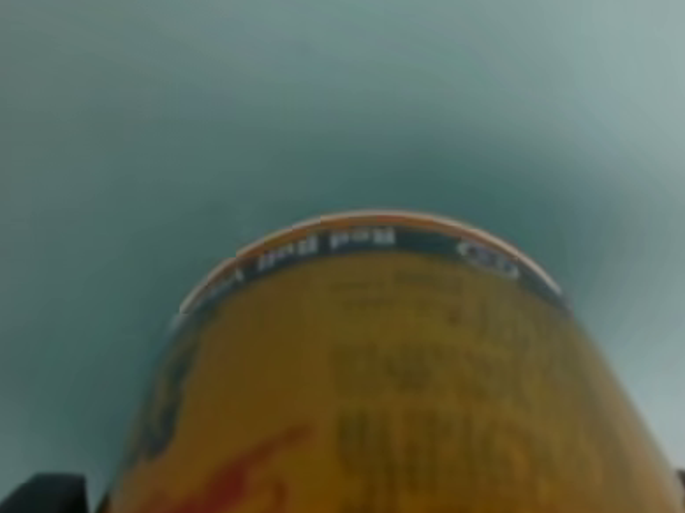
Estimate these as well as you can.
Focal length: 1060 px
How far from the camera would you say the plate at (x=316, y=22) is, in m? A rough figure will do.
About 0.15 metres
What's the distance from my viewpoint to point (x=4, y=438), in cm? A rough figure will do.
About 15 centimetres
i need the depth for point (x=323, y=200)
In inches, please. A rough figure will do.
About 6 inches
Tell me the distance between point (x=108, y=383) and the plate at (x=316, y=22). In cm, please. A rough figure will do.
About 6 centimetres
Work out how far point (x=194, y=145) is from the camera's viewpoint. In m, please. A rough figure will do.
About 0.15 metres
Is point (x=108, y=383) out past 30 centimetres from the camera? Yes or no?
No
